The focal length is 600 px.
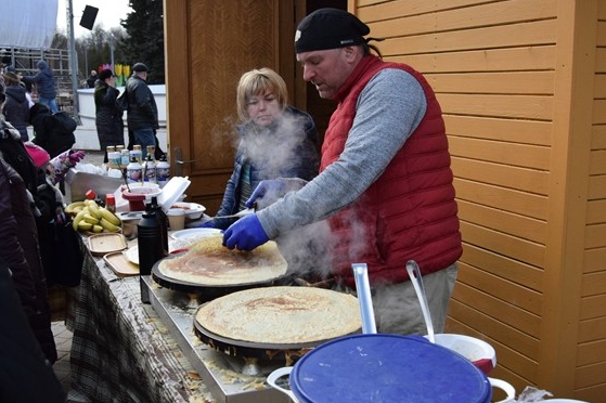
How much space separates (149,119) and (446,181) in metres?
8.46

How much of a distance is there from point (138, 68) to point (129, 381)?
314 inches

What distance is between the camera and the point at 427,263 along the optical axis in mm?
2232

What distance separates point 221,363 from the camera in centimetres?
166

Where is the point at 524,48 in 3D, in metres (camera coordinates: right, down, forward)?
(1.15, -0.80, 3.06)

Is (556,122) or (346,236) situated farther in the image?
(556,122)

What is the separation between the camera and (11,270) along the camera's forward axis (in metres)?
2.74

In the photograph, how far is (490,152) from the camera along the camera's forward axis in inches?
132

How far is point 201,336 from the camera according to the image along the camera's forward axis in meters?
1.68

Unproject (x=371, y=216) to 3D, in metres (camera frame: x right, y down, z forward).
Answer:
(0.25, 0.05, 2.22)

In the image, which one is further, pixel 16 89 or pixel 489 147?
pixel 16 89

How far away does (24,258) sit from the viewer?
285cm

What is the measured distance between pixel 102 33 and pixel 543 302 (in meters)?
52.4

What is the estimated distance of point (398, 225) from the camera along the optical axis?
7.18 feet

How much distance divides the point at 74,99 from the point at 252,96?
72.7 ft

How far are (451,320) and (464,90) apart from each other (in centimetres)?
145

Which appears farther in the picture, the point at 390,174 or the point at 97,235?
the point at 97,235

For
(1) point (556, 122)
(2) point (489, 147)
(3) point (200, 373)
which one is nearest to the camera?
(3) point (200, 373)

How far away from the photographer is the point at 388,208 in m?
2.19

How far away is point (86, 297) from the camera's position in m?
3.76

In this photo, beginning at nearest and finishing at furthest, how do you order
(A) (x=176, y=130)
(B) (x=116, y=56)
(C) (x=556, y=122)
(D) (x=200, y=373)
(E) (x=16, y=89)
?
(D) (x=200, y=373)
(C) (x=556, y=122)
(A) (x=176, y=130)
(E) (x=16, y=89)
(B) (x=116, y=56)

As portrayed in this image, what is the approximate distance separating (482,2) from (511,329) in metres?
1.83

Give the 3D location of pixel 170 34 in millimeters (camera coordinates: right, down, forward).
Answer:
(-1150, -1460, 5260)
